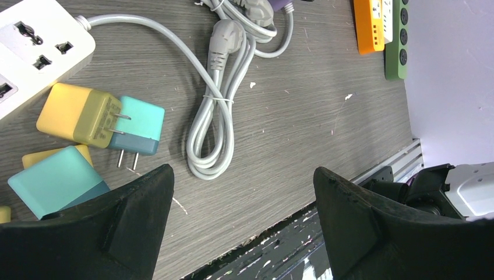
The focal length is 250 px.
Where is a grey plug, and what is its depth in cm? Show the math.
Position in the image: (225, 42)
Opposite edges: (218, 69), (231, 19)
Size in the image = √((231 − 218)² + (69 − 19)²) = 52 px
Physical size ≈ 5.3 cm
Depth = focal length × physical size ÷ size in the image = 250 × 5.3 ÷ 52 = 25.5 cm
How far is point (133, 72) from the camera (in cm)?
24.1
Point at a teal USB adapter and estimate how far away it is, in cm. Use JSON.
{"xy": [136, 139], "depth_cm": 21.5}
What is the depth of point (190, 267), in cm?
26.8
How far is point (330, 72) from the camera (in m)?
0.442
